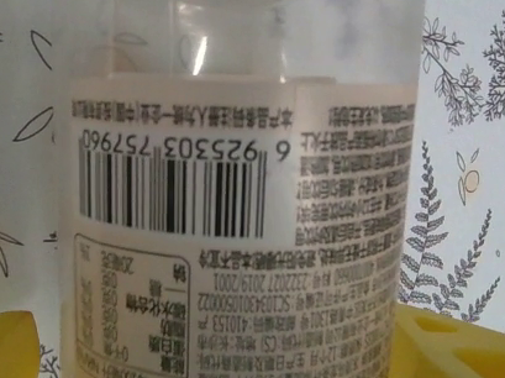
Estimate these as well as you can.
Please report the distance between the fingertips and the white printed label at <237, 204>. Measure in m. Approximately 0.045 metres.
